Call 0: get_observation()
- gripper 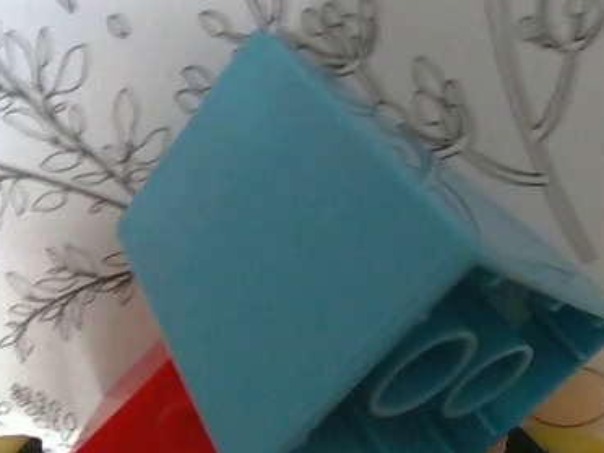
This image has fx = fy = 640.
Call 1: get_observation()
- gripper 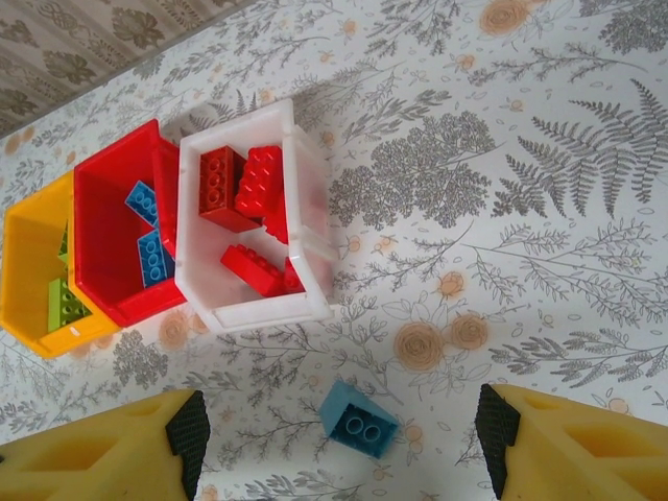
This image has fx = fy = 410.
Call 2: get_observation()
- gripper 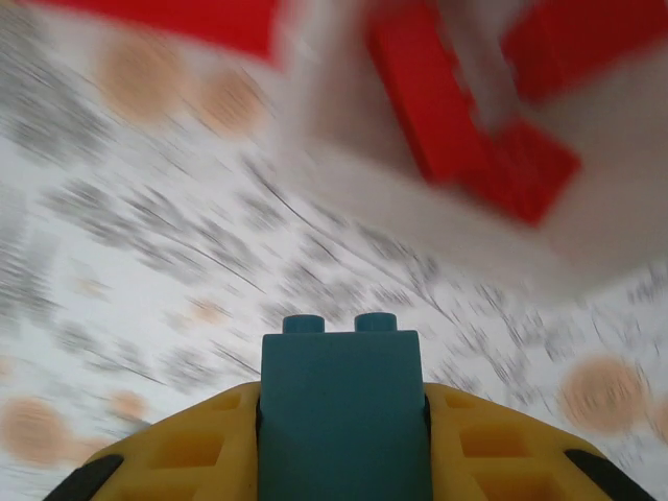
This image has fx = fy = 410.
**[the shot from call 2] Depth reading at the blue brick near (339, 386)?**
The blue brick near (339, 386) has a depth from the camera of 7.7 cm.

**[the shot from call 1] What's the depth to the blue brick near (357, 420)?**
The range from the camera to the blue brick near (357, 420) is 30.0 cm.

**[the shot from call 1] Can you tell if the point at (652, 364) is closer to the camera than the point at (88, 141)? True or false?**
True

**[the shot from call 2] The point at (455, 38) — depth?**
Seen from the camera, the point at (455, 38) lies at a depth of 16.6 cm.

